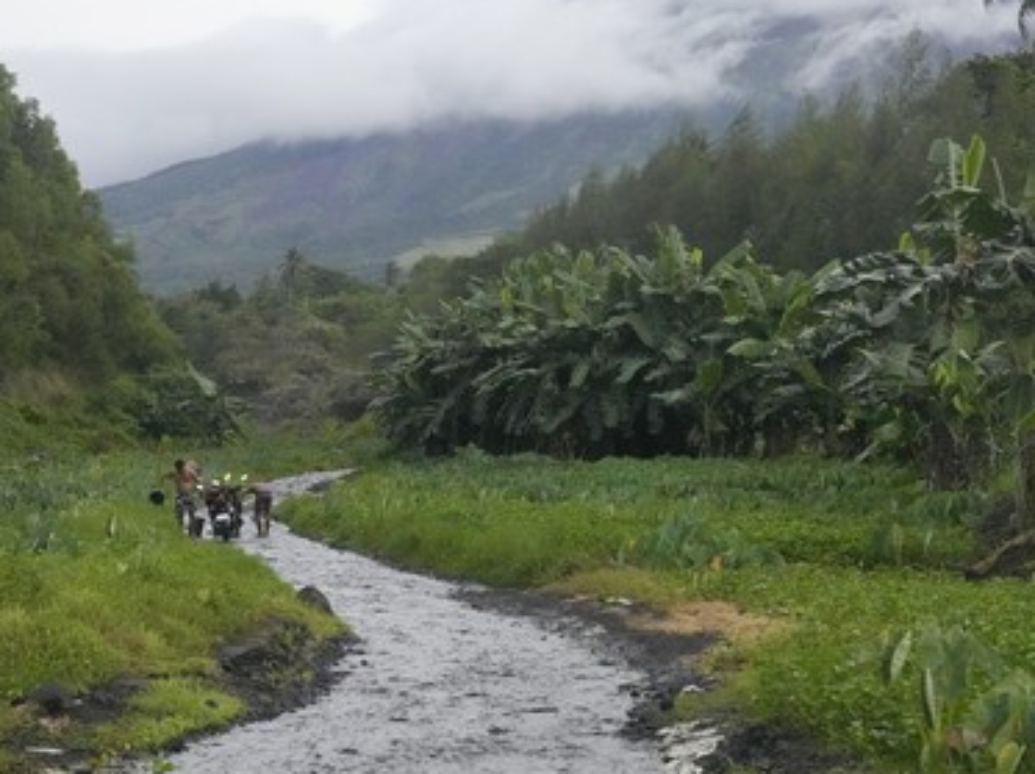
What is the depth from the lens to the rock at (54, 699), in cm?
1193.0
